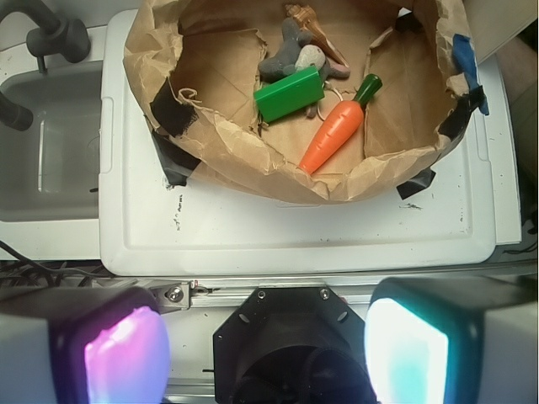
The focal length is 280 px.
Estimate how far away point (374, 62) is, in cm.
28.2
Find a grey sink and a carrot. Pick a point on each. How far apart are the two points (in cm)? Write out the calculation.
Grey sink: at (43, 151), depth ≈ 35.7 cm
Carrot: at (334, 134), depth ≈ 26.0 cm
Offset in the image plane ≈ 36.2 cm
Depth offset = 35.7 - 26.0 = 9.7 cm
Distance = sqrt(offset in the image plane^2 + depth offset^2) = sqrt(36.2^2 + 9.7^2) = 37.5 cm
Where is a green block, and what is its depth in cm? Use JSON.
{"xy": [290, 93], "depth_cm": 25.3}
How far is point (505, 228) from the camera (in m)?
0.272
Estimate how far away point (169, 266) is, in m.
0.285
